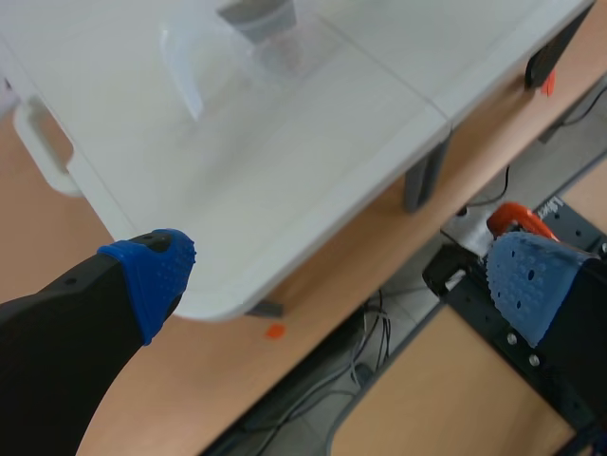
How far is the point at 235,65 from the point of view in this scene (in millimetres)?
354

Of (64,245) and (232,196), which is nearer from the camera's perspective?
(232,196)

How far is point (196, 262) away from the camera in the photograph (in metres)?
0.307

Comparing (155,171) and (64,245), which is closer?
(155,171)

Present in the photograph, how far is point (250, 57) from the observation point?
13.56 inches

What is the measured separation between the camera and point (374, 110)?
0.311 metres

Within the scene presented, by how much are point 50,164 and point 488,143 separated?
53.0 cm

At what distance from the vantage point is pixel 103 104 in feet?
1.227

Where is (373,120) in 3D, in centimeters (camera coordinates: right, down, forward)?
(5.5, -9.6, 30.9)

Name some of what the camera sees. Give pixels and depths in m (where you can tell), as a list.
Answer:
- beaker (257, 48)
- black stand (476, 305): 0.443 m

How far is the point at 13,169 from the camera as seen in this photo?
2.188 ft

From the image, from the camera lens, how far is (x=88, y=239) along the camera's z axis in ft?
1.924

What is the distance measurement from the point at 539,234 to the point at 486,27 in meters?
0.246

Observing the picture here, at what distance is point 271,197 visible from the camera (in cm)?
31.0

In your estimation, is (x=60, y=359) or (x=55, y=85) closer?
(x=60, y=359)

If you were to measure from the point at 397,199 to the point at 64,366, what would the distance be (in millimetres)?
473

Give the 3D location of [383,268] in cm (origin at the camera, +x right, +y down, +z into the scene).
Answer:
(10.1, 4.3, 49.3)

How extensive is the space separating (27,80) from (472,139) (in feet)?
1.792
